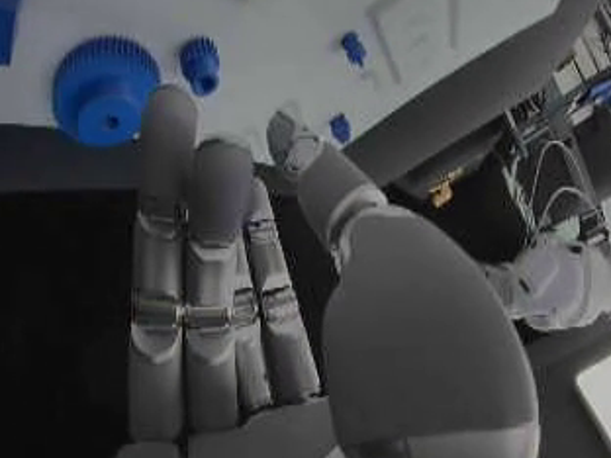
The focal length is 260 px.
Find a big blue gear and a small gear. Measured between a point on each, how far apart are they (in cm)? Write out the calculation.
Big blue gear: pixel (108, 91), depth ~ 9.3 cm
Small gear: pixel (202, 63), depth ~ 11.8 cm
Offset across the image ~ 4.3 cm
Depth offset = 11.8 - 9.3 = 2.5 cm
Total distance = sqrt(offset across the image**2 + depth offset**2) = sqrt(4.3**2 + 2.5**2) = 5.0 cm
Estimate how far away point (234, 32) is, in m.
0.129
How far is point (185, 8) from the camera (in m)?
0.101
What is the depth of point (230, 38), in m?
0.132
